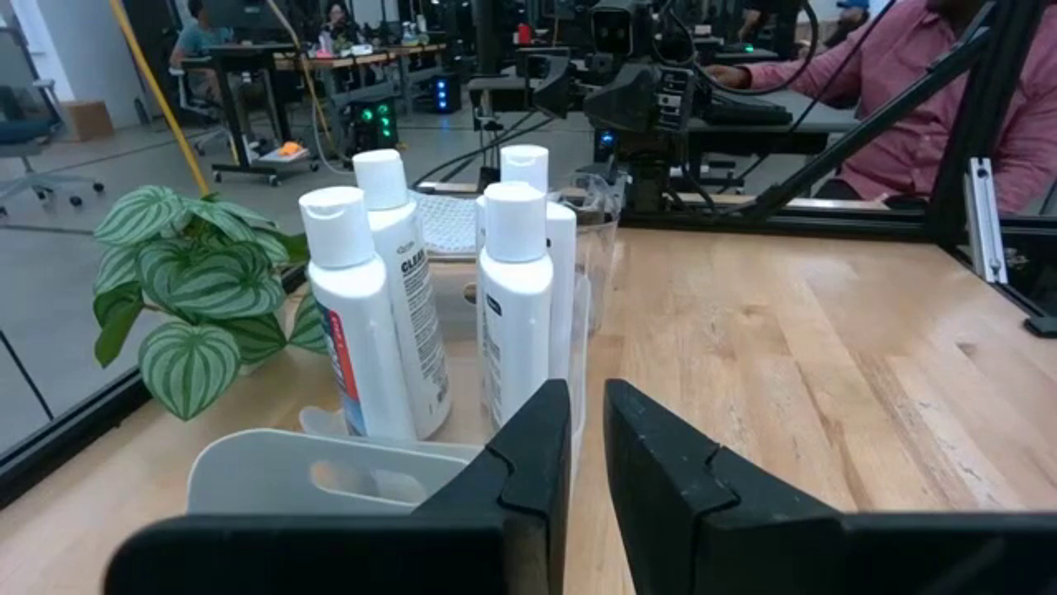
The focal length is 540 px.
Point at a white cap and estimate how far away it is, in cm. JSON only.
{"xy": [332, 205], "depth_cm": 22.0}
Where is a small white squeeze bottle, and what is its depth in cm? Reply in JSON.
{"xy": [516, 270], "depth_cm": 24.5}
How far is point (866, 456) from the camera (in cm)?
34.1
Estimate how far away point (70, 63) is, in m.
4.80
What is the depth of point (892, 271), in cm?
59.1
